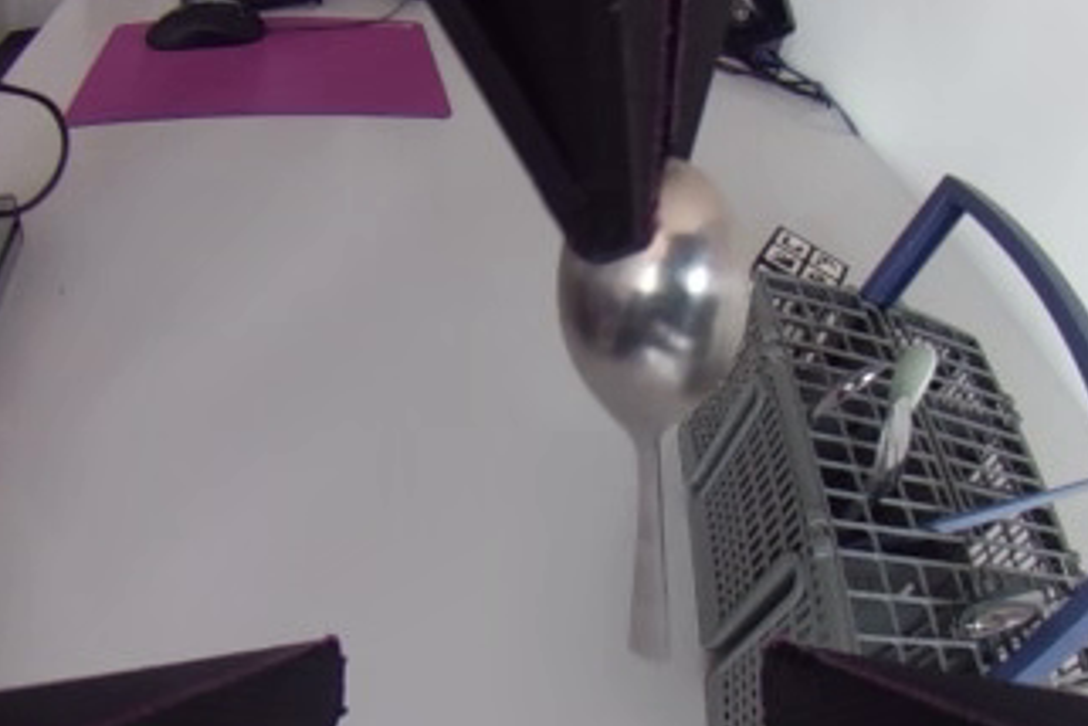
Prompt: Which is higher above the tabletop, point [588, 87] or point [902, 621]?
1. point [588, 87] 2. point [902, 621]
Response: 1

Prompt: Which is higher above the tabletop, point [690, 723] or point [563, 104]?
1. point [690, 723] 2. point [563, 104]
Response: 2

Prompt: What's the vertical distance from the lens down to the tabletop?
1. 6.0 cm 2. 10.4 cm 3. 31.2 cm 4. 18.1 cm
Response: 3

